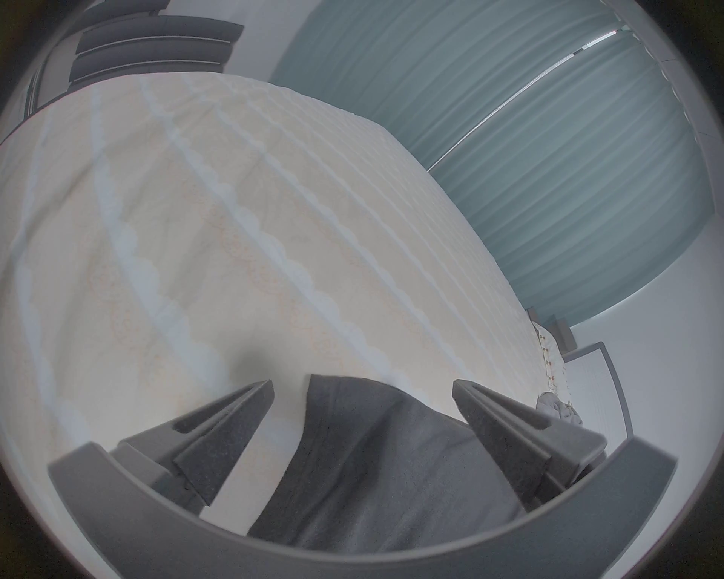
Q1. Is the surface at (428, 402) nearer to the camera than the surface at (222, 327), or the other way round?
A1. The surface at (222, 327)

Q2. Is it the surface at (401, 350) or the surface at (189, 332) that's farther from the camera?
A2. The surface at (401, 350)

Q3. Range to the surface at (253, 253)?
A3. 0.117m

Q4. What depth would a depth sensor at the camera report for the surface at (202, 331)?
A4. 0.080m

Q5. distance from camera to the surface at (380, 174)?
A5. 0.350m

